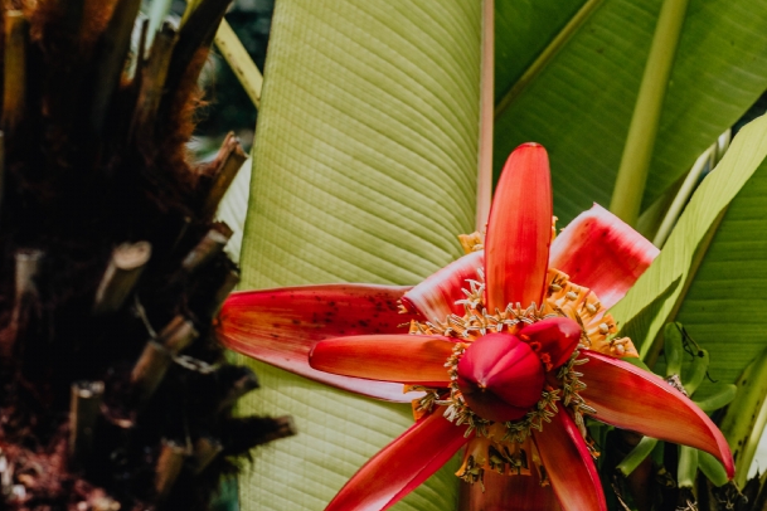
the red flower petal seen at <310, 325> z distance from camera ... 83.3cm.
